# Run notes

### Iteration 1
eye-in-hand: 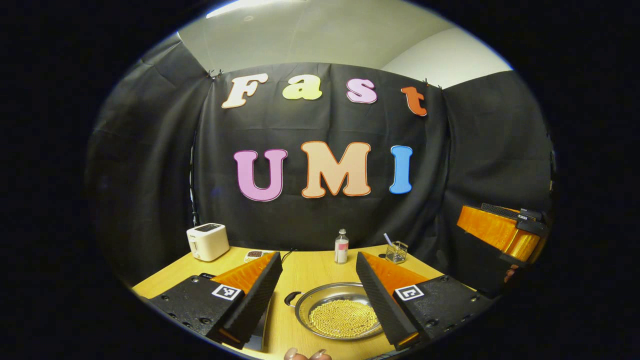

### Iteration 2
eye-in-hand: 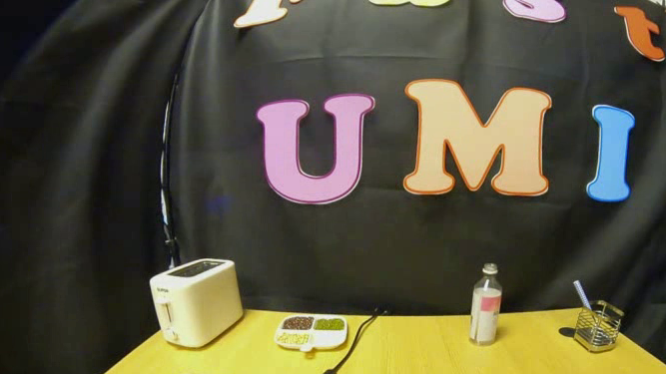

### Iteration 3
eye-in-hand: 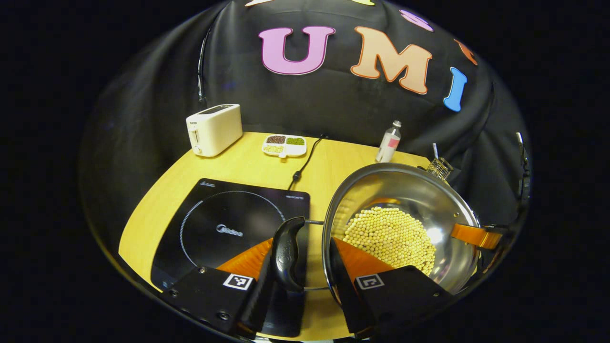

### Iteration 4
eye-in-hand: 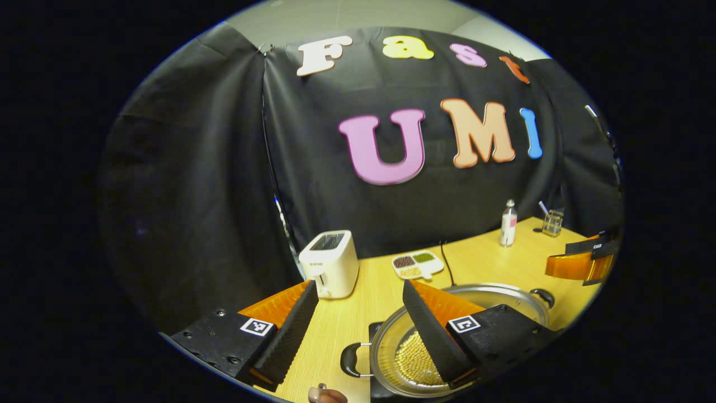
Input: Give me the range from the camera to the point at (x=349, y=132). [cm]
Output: About 59.9 centimetres
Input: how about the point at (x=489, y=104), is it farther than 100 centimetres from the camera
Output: Nope
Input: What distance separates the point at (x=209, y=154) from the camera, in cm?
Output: About 31.7 centimetres
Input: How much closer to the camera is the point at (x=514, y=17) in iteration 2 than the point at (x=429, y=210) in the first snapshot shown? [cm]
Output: 10.6 centimetres
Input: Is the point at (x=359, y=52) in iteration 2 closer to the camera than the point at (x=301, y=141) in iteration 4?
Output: Nope
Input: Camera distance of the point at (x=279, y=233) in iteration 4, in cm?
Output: About 61.1 centimetres
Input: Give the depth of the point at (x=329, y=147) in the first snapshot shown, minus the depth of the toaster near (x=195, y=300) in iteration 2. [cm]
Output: 18.5 centimetres
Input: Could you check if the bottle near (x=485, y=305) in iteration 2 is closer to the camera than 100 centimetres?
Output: Yep
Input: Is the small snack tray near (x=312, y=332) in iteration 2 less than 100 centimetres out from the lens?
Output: Yep
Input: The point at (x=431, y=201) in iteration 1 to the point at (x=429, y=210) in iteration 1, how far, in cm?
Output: About 5.5 centimetres
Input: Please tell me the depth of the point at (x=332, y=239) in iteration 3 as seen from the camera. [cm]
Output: About 12.0 centimetres
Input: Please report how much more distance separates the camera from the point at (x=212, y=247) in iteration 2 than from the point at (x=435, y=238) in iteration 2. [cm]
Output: About 17.4 centimetres
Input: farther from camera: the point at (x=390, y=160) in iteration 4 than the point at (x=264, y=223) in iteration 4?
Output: Yep
